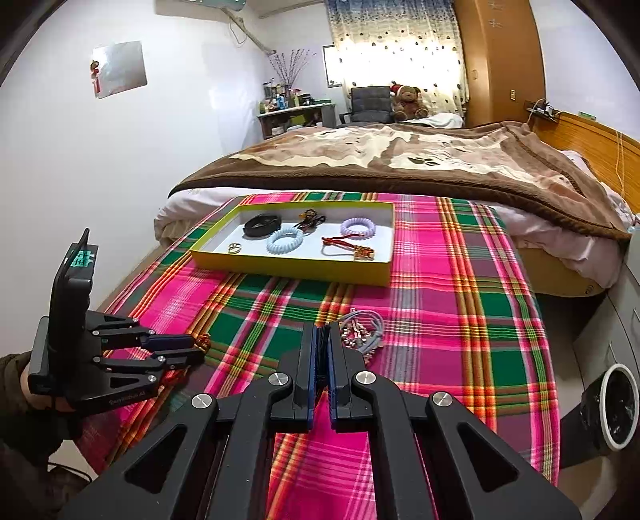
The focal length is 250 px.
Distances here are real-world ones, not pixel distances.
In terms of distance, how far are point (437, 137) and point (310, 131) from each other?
3.016 ft

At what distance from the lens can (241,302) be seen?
0.904ft

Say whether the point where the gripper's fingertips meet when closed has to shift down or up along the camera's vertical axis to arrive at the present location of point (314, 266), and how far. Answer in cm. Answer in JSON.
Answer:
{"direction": "up", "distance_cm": 3.9}

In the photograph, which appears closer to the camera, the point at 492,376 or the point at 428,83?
the point at 492,376

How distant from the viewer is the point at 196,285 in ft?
1.024

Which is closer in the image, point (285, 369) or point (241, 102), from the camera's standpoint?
point (285, 369)

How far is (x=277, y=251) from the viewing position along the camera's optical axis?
33.9 centimetres

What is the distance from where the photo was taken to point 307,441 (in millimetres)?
148

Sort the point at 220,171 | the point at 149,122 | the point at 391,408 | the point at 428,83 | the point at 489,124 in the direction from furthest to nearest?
1. the point at 428,83
2. the point at 489,124
3. the point at 149,122
4. the point at 220,171
5. the point at 391,408

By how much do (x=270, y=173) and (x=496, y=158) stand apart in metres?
1.072

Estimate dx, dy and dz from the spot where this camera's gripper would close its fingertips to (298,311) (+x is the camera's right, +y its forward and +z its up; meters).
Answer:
(-0.022, 0.124, -0.008)

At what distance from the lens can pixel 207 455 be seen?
47 mm

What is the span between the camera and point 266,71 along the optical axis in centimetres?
215.2

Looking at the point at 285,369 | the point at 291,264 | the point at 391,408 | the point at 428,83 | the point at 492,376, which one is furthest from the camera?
the point at 428,83

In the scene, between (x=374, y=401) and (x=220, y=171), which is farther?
(x=220, y=171)

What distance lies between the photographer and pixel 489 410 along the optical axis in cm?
13.5

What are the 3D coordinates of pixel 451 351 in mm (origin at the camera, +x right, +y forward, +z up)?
(119, 187, -74)

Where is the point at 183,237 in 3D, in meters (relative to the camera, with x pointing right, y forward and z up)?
(-0.267, 0.435, 0.062)

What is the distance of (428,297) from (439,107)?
2.657 m

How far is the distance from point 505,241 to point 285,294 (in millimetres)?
322

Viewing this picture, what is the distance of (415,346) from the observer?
20.0cm

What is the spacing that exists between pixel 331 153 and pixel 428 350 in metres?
0.986

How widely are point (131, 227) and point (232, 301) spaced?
1.409 m

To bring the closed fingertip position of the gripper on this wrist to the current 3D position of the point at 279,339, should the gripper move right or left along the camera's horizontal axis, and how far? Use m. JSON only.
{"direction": "left", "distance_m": 0.039}

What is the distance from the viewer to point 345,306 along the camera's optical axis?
0.250m

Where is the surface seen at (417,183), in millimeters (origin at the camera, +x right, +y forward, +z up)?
(241, 538, 206)

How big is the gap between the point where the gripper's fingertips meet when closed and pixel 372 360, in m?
0.093
